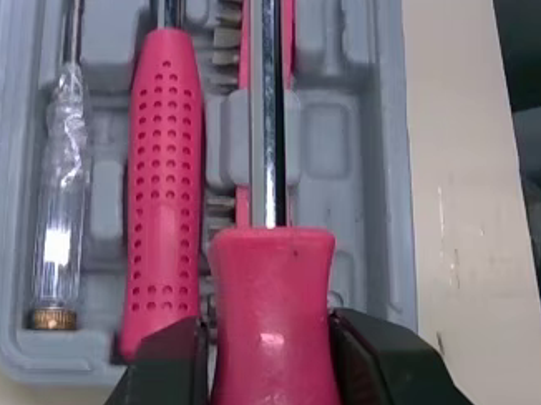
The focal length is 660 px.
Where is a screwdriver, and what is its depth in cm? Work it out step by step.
Location: (163, 216)
Edges: (131, 122), (201, 125)
Apparent size = sqrt((201 - 131)**2 + (125 - 122)**2) = 70 px
Real size ~ 2.1 cm
Distance from the camera = focal length * real size / apparent size = 660 * 2.1 / 70 = 19.8 cm
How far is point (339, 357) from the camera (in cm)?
8.9
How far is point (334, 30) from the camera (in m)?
0.21
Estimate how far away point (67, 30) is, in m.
0.21
